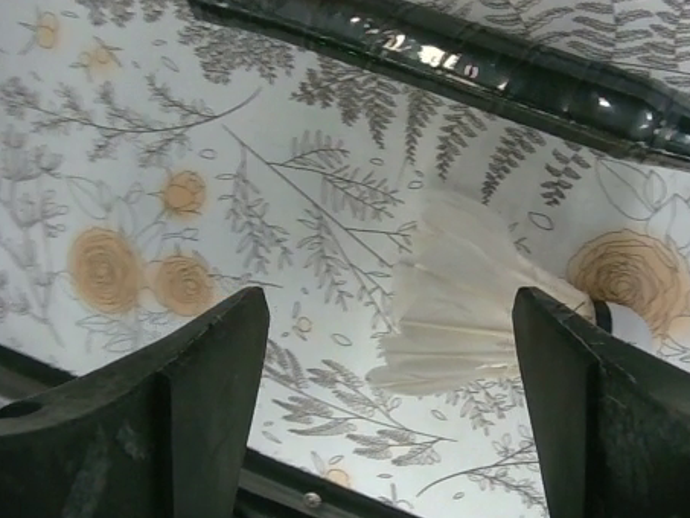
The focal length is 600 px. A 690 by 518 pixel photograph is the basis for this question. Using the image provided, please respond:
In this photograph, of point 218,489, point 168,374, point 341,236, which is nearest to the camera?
point 168,374

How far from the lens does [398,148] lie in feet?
0.70

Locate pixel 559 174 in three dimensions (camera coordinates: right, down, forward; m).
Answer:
(0.073, -0.029, 0.196)

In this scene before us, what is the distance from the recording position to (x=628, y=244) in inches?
7.58

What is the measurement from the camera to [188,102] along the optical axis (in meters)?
0.24

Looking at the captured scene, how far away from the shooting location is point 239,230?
0.24 meters

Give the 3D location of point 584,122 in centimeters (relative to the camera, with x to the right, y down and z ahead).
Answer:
(7.1, -4.0, 16.9)

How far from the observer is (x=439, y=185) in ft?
0.69

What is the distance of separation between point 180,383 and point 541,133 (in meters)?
0.15

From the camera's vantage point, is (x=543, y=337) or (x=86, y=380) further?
(x=543, y=337)

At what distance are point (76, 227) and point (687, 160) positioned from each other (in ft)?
0.81

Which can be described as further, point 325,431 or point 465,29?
point 325,431

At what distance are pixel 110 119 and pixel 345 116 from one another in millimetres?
106

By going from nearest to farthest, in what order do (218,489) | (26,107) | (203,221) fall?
(218,489)
(203,221)
(26,107)

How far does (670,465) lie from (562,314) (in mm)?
56

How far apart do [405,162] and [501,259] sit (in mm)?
50

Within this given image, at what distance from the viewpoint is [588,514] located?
0.09 m

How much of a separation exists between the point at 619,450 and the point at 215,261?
0.643 feet

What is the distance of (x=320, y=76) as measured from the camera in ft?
0.72

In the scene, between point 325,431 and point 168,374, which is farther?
point 325,431

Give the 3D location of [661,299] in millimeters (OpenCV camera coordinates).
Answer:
(106, 14, 192)

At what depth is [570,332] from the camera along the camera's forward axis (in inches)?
4.20

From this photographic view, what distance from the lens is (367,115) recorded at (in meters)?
0.22
